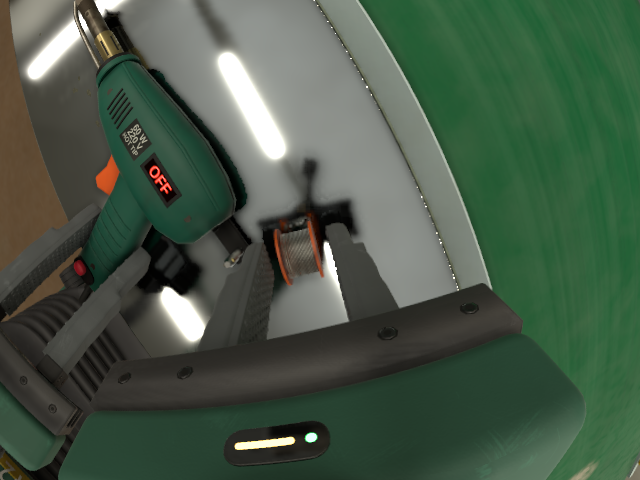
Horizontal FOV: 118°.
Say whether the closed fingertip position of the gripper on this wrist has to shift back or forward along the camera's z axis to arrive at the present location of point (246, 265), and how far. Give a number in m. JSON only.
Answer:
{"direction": "back", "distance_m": 0.035}

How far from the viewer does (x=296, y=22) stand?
0.571 feet

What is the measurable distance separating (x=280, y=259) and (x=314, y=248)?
0.02 m

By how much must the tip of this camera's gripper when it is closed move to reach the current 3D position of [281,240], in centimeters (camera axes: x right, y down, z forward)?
(-1.0, -0.7, -0.2)

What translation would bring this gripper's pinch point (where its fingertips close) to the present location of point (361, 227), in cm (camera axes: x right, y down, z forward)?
(4.0, -1.5, 2.2)

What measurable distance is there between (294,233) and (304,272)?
0.02m

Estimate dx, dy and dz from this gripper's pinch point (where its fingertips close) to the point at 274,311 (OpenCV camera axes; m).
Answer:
(-0.020, 0.045, 0.034)

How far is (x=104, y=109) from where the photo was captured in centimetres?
14.7

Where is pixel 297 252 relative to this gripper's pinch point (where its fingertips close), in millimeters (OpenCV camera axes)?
(0, 0, -8)

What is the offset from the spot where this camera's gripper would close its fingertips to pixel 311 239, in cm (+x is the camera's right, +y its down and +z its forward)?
(0.8, -0.7, -1.1)

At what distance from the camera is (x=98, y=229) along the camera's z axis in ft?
0.55

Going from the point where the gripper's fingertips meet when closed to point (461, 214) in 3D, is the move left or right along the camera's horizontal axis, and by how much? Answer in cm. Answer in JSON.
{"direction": "right", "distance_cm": 10.5}

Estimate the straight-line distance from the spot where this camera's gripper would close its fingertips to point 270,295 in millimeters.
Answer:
34

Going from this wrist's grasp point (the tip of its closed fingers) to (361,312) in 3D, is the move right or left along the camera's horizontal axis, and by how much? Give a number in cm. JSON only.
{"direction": "right", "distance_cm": 2.5}

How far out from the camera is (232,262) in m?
0.17

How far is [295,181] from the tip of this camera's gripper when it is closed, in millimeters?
47

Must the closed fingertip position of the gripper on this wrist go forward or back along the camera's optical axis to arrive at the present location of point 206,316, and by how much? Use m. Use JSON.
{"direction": "forward", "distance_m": 0.033}

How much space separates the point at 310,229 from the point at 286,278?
3.2cm

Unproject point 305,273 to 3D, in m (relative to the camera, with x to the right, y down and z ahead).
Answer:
(-0.009, 0.020, 0.185)

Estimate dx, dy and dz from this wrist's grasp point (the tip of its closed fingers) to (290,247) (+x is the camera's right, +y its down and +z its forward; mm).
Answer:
(-5, -3, -6)
